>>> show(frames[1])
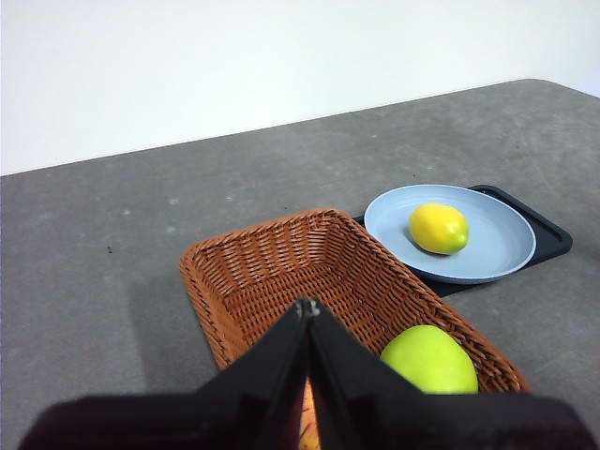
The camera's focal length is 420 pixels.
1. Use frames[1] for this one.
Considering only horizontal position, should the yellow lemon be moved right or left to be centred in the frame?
left
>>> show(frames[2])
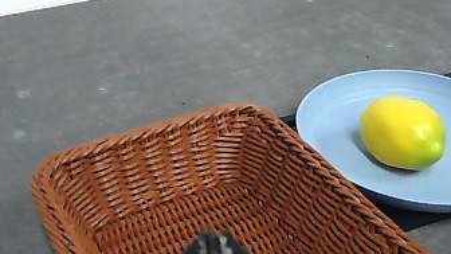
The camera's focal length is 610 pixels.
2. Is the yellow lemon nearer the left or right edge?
right
